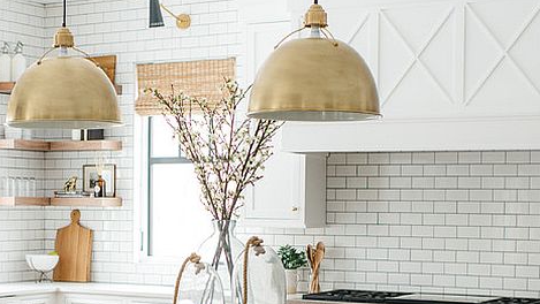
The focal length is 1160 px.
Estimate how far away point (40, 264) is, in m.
8.52
